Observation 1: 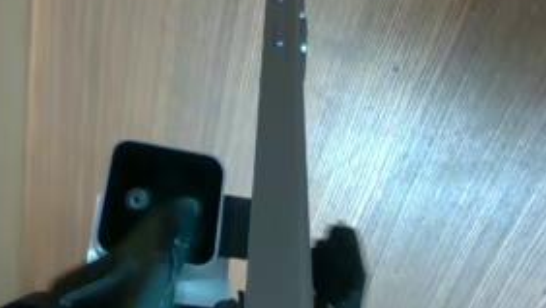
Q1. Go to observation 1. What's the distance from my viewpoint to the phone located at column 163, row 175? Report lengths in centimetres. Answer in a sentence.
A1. The depth is 23.1cm.

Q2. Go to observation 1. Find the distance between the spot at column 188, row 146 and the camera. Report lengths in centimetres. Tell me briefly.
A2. About 54.2cm from the camera.

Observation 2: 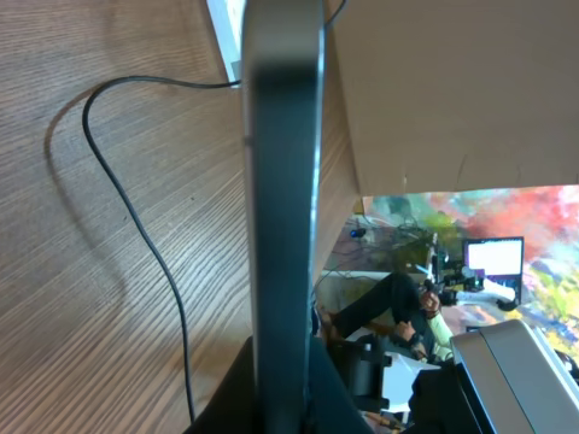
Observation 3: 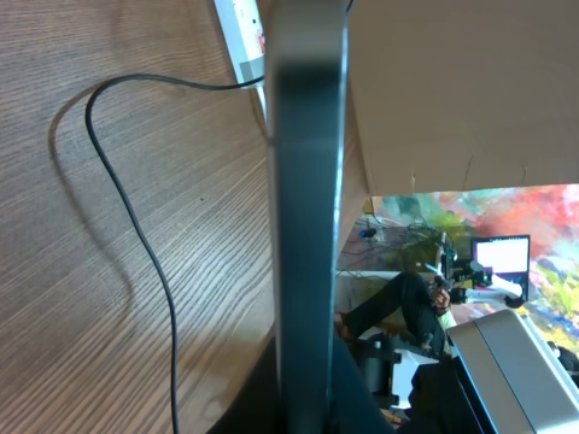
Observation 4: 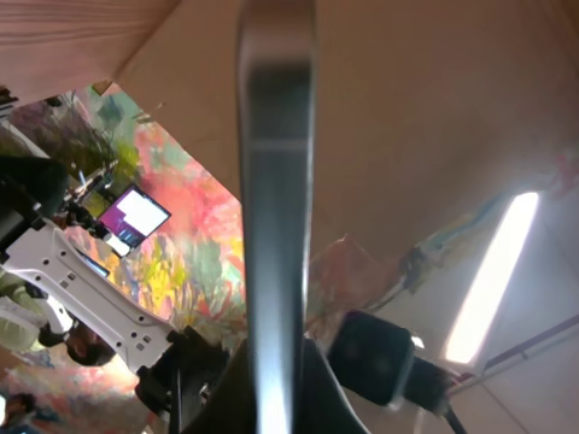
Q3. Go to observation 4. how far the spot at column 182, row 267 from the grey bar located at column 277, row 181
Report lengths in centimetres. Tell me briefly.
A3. Somewhere around 266.7cm.

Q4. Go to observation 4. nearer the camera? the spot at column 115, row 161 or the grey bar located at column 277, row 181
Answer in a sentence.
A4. The grey bar located at column 277, row 181 is nearer.

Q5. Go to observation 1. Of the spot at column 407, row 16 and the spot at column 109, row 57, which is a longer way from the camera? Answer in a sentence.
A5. I'd go with the spot at column 109, row 57.

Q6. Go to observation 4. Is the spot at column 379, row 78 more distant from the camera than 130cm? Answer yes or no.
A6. no

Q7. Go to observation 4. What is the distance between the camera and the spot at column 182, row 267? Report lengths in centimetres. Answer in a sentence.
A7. It's 259.7cm away.

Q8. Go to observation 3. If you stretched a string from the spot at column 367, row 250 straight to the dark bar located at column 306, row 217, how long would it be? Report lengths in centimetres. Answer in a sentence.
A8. I'd say 236.3cm.

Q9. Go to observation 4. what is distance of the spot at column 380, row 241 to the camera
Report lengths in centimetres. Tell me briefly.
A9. Somewhere near 101.3cm.

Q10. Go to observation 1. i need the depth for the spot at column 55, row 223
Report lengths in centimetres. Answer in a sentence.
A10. The camera is 74.3cm from the spot at column 55, row 223.

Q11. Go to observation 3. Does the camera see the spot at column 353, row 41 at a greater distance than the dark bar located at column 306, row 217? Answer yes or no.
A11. yes

